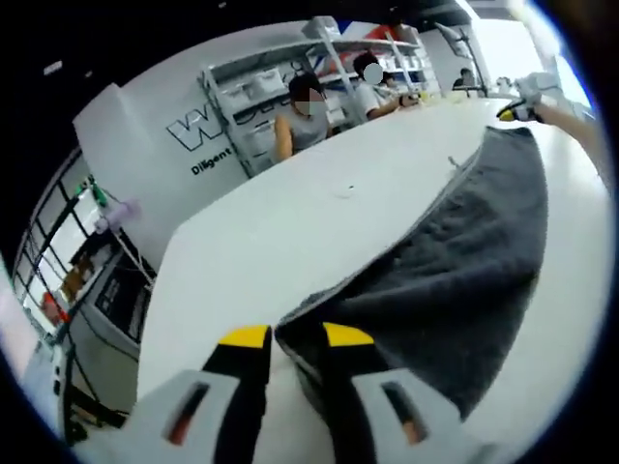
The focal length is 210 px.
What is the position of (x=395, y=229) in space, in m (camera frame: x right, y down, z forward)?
(0.114, -0.003, 0.240)

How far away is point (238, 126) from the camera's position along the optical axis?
7.646 feet

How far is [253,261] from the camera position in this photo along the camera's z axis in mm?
314

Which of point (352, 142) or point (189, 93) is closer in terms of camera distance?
point (352, 142)

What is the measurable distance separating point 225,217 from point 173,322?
1.209 ft

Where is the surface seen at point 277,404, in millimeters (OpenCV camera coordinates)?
(-22, 141, 122)

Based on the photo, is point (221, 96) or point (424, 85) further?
point (424, 85)

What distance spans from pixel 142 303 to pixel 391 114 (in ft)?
9.114

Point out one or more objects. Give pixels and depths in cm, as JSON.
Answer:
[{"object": "white table", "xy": [290, 232], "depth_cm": 34.0}, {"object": "small loop tag", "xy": [453, 162], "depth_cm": 28.7}]

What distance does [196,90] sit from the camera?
1939 millimetres

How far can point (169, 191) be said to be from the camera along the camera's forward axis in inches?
84.49

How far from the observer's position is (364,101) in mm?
1473

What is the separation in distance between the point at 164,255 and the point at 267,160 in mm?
1684

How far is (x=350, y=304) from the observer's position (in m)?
0.148

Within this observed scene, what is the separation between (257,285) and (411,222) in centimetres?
21.7

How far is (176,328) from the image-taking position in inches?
9.63

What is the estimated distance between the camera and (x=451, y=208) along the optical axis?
19.1 cm
